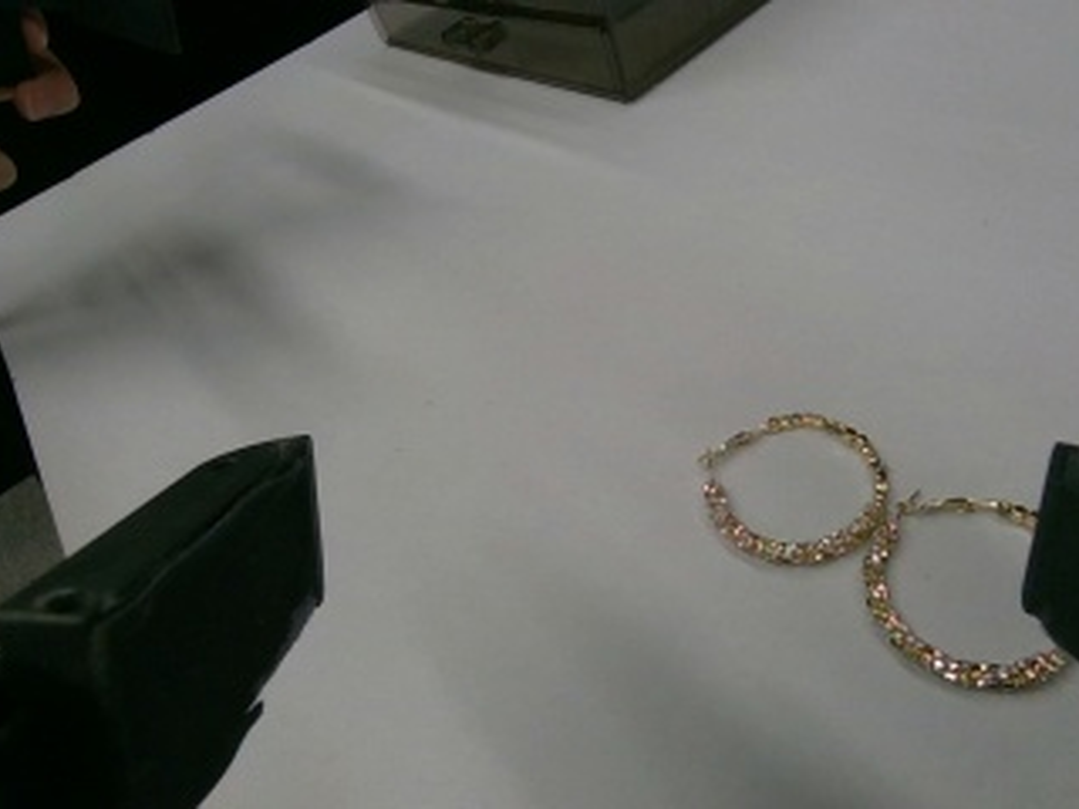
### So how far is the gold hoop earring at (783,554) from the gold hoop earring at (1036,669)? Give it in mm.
The actual distance between the gold hoop earring at (783,554) and the gold hoop earring at (1036,669) is close to 52 millimeters.

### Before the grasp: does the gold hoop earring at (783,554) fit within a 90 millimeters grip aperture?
yes

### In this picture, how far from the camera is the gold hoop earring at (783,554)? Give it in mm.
The gold hoop earring at (783,554) is at a depth of 166 millimeters.

